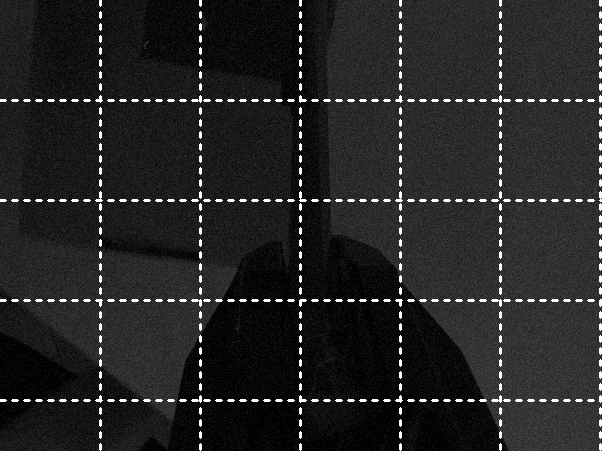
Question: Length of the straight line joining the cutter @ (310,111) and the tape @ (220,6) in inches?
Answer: 2.9

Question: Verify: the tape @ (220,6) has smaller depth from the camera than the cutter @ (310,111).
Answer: No.

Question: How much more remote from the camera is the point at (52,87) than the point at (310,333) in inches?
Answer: 2.8

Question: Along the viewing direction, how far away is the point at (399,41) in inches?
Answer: 7.4

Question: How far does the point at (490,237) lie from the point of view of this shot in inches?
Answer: 7.7

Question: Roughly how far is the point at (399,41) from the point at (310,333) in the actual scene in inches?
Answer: 6.2

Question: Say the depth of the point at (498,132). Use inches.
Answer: 7.5

